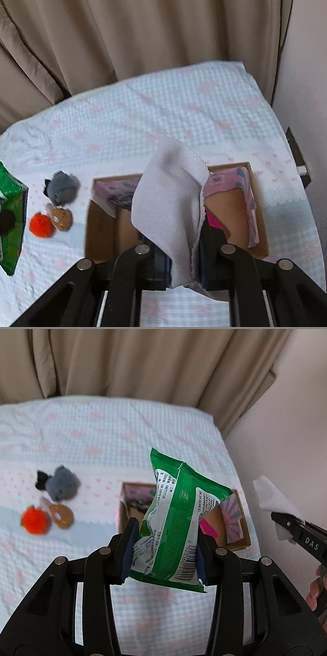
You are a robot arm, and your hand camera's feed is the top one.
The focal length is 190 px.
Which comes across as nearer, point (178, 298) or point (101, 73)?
point (178, 298)

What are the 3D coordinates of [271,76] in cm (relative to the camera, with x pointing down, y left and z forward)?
(-37.1, -44.4, 64.1)

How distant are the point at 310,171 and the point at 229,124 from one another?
13.57 inches

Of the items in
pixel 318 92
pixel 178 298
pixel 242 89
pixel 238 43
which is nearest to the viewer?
pixel 178 298

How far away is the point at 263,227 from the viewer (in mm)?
245

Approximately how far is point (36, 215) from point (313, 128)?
0.880 m

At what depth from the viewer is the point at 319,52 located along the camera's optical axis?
12.49 inches

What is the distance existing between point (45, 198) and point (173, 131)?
0.467 m

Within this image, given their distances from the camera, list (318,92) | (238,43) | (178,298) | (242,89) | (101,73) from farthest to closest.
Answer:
(101,73) → (238,43) → (242,89) → (318,92) → (178,298)

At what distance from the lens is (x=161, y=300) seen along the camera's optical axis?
1.001 ft

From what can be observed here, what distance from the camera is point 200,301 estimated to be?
0.928ft

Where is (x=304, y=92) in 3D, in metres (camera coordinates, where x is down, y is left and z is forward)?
(-0.240, -0.460, 0.465)

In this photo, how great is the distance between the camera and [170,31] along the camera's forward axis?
58.5 cm

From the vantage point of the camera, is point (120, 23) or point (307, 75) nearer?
point (307, 75)

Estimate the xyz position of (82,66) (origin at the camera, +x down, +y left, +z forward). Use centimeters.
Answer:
(-42.3, 37.1, 70.6)

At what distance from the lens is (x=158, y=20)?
53.9cm

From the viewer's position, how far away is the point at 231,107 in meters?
0.509

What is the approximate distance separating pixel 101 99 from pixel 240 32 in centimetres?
60.4

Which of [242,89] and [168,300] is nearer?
[168,300]

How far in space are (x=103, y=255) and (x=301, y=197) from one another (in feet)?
1.450

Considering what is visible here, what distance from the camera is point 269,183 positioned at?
370mm

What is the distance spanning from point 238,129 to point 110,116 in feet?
1.354

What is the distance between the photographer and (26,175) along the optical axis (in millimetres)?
612
